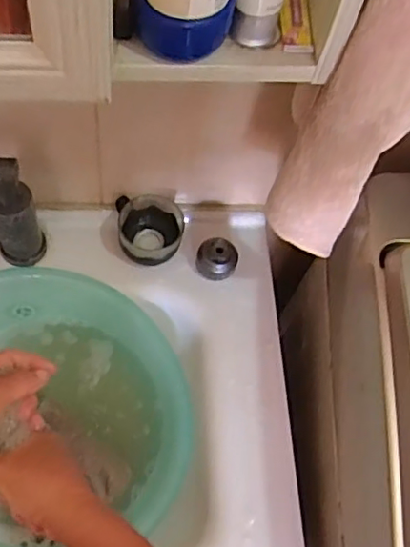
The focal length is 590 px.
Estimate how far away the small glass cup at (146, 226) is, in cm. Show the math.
Edges: (150, 194), (150, 265)
Physical span ≈ 8.5 cm
Span in pixels = 265 − 194 = 71 px
Distance = focal length × physical span ÷ span in pixels = 590 × 8.5 ÷ 71 = 70.6 cm
